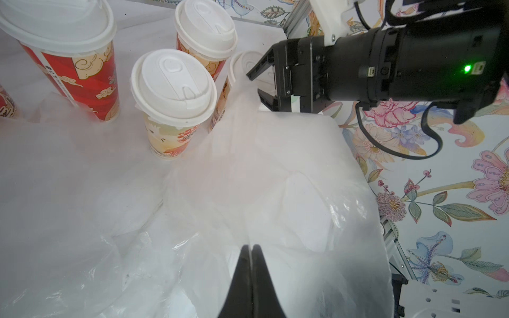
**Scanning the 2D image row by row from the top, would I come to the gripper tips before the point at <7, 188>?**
no

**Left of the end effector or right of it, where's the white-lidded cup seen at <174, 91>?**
left

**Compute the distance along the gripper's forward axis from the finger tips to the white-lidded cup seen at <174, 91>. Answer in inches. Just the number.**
5.1

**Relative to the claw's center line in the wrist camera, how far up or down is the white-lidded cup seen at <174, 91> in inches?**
2.4 up

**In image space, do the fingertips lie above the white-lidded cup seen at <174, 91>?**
no

